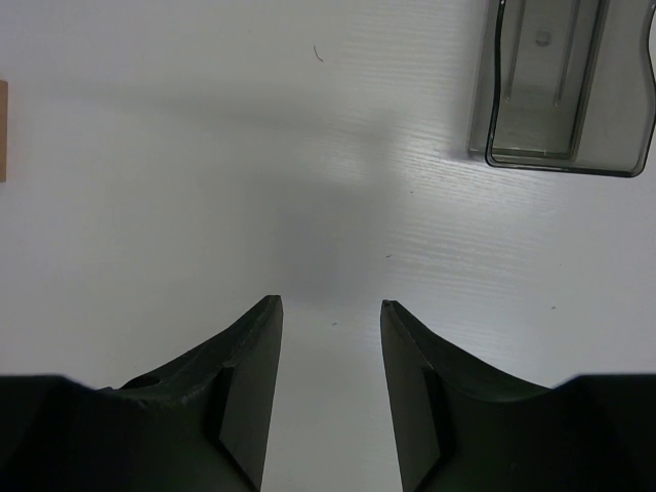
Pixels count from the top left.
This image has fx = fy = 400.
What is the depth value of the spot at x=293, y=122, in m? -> 0.276
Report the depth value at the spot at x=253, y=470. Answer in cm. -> 9.8
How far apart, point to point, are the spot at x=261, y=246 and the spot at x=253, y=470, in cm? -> 21.2
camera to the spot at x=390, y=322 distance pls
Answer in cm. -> 12.6
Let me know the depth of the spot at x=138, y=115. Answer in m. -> 0.285
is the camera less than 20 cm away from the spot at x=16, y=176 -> Nope
